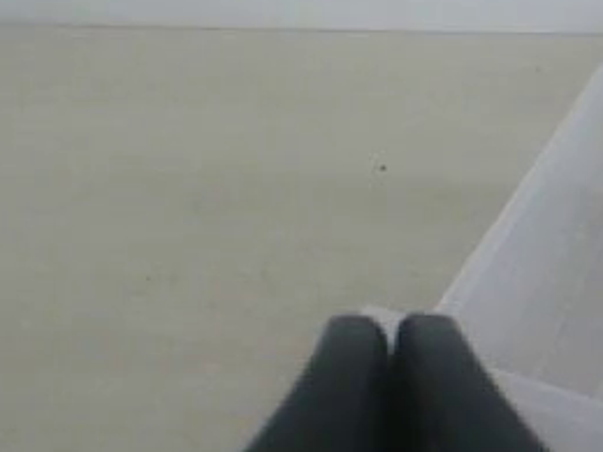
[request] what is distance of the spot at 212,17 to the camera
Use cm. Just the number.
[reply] 69.5
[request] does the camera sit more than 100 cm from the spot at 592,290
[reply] No.
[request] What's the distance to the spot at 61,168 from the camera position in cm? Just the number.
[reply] 55.7
